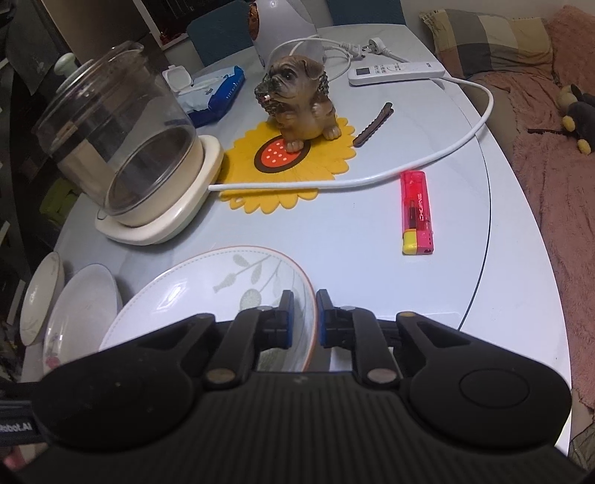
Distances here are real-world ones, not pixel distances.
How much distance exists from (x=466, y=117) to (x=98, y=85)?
15.64 inches

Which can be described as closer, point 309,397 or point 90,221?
point 309,397

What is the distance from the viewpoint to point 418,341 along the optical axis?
6.8 cm

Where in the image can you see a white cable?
(372, 179)

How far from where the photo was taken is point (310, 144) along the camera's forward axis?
0.317 m

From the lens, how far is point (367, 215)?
239mm

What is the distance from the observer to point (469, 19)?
83.7 centimetres

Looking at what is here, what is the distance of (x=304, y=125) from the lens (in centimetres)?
28.8

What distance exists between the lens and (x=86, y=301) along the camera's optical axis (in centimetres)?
25.5

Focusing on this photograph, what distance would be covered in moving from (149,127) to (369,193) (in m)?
0.221

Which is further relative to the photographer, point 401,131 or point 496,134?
point 496,134

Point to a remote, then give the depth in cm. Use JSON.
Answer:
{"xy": [394, 71], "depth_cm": 34.4}

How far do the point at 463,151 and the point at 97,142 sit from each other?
360 millimetres

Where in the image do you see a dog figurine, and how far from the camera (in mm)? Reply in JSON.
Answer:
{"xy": [298, 101], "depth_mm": 261}

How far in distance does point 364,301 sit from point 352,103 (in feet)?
0.885

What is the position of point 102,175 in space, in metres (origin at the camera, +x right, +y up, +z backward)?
(-0.201, 0.053, -0.223)

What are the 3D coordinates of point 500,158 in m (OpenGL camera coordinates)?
(0.224, 0.079, -0.245)

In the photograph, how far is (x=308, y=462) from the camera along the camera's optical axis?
3.2cm

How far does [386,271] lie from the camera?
20.4 centimetres

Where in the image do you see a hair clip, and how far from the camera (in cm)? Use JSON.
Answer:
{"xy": [372, 125], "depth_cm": 30.3}

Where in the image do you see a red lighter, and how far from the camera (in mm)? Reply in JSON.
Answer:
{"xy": [417, 212], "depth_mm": 217}

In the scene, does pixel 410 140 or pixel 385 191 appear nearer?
pixel 385 191

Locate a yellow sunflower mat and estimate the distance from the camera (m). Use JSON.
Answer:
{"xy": [294, 168], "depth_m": 0.300}
